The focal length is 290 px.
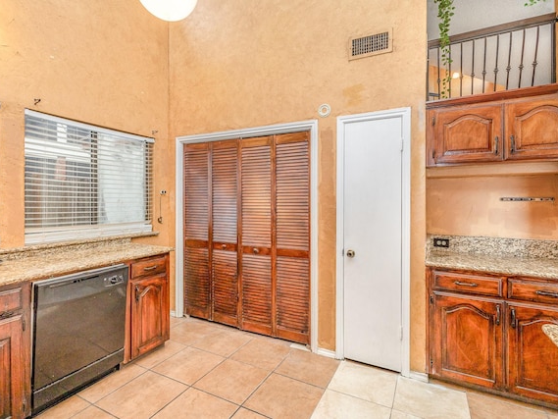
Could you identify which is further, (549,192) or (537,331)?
(549,192)

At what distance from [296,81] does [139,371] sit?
294 cm

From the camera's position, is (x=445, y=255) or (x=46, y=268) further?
(x=445, y=255)

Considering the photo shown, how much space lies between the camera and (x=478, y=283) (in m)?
2.21

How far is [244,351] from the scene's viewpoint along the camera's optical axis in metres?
2.80

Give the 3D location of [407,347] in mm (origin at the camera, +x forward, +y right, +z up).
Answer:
(2419, 1044, -1125)

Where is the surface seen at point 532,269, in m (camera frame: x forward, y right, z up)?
(2.13, 1.81, -0.43)

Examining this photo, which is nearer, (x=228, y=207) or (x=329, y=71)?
(x=329, y=71)

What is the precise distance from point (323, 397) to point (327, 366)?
419 millimetres

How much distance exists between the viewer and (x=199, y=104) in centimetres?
340

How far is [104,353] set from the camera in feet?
7.44

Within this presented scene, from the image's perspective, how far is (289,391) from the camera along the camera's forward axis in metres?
2.24

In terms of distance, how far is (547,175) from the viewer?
8.34 ft

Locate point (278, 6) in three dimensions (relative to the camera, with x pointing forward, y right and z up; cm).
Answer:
(292, -1, 201)

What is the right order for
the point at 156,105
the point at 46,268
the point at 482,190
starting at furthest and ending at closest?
1. the point at 156,105
2. the point at 482,190
3. the point at 46,268

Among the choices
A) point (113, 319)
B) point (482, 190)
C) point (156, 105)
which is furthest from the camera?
point (156, 105)

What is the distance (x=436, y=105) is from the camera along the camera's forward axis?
240cm

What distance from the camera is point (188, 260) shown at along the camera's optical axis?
353cm

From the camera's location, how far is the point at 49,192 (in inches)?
100

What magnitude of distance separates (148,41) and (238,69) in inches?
45.6

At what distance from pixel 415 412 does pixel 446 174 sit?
1.90 metres

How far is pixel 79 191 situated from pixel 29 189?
1.32 ft

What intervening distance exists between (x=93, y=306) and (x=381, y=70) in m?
2.96
